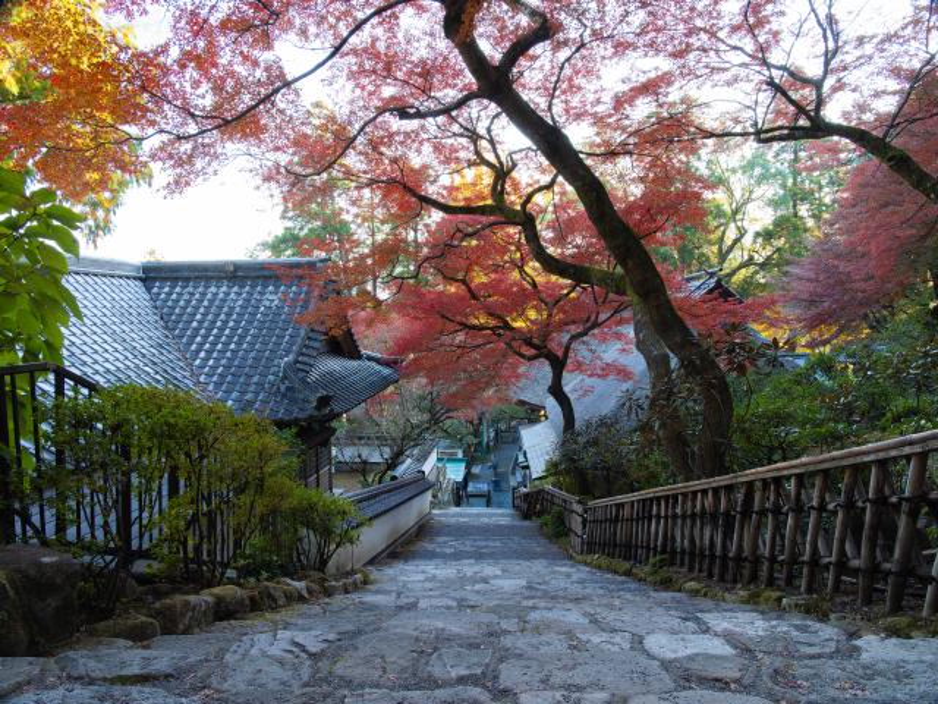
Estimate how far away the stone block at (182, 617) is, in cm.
353.9
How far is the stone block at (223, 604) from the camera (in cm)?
409.4
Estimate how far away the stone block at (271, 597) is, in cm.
470.3
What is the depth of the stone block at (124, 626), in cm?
324.4
